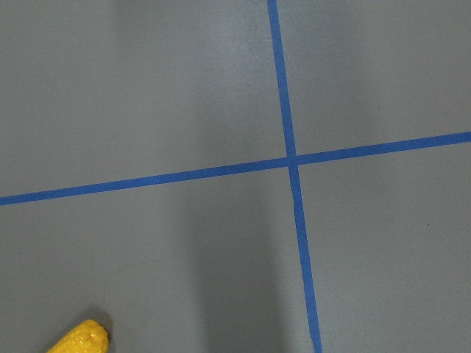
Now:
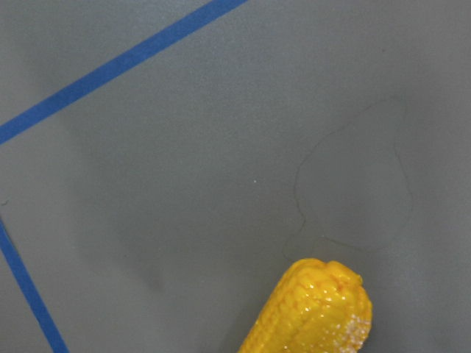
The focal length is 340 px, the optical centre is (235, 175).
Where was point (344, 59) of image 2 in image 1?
[148, 234]
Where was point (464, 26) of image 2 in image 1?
[203, 242]
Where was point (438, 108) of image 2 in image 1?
[179, 275]
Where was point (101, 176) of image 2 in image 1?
[26, 241]
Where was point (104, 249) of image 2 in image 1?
[14, 275]
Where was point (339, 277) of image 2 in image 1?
[91, 335]
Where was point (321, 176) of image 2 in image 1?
[119, 284]
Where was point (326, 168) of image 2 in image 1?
[122, 281]
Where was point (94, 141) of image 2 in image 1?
[30, 223]
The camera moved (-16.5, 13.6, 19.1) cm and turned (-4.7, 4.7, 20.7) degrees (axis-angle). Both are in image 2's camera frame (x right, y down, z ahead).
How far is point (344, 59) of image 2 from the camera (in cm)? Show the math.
In image 1: (148, 234)
Lens distortion: small
Corrected for the turn = (148, 234) rotated by (4.7, -4.7, -20.7) degrees = (142, 239)
Shift in x = 142 - 344 = -202 px
Pixels from centre = 142 - 235 = -93 px
Depth = (focal length * move right - pixels from centre * move ahead) / shift = (340 * (-16.5) - (-93) * 19.1) / (-202) = (-5610 - (-1776.3)) / (-202) = -3833.7 / (-202) = 19.0 cm
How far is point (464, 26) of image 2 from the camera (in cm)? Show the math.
In image 1: (203, 242)
Lens distortion: small
Corrected for the turn = (203, 242) rotated by (4.7, -4.7, -20.7) degrees = (197, 226)
Shift in x = 197 - 464 = -267 px
Pixels from centre = 197 - 235 = -38 px
Depth = (focal length * move right - pixels from centre * move ahead) / shift = (340 * (-16.5) - (-38) * 19.1) / (-267) = (-5610 - (-725.8)) / (-267) = -4884.2 / (-267) = 18.3 cm
